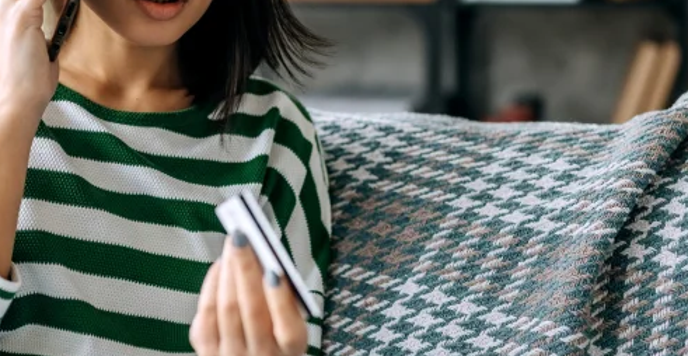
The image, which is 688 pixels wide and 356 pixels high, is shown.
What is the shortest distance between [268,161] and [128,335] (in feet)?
0.83

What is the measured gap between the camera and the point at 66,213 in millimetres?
1070

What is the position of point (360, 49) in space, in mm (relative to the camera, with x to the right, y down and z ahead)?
(52, -400, 3533)

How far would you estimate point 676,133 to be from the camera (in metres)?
1.19

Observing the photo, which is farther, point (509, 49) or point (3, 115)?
point (509, 49)

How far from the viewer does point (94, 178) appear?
1102 mm

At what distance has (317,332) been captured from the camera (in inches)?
47.2

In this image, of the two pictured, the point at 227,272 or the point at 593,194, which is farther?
the point at 593,194

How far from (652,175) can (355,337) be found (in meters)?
0.34

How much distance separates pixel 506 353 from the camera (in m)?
1.12

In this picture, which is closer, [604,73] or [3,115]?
[3,115]

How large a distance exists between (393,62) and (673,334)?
8.21 ft

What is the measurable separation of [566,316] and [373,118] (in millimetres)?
399

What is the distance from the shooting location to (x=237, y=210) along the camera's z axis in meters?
0.81

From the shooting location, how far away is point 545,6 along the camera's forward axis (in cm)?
302

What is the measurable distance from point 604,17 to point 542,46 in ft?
0.64

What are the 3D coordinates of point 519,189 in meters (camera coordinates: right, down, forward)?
(0.19, 0.01, 1.23)

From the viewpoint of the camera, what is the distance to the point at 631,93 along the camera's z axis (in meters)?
3.12

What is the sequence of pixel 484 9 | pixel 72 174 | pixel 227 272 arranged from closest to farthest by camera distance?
pixel 227 272
pixel 72 174
pixel 484 9

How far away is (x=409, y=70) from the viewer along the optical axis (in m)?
3.53

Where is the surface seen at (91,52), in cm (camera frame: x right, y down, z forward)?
(-27, -13, 119)

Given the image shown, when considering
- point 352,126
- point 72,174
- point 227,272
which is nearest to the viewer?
point 227,272

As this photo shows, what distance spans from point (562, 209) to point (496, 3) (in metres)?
1.93
